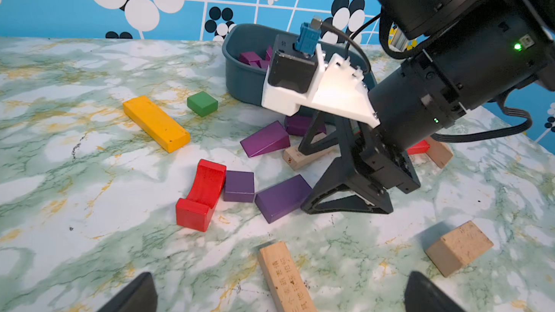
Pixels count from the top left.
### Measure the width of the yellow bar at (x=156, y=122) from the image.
It measures about 3 centimeters.

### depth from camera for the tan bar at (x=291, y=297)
The tan bar at (x=291, y=297) sits about 20 centimeters away.

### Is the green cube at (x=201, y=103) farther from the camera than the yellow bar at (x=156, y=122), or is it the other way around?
Farther: the green cube

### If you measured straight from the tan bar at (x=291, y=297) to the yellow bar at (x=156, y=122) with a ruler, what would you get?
I get 23 centimeters.

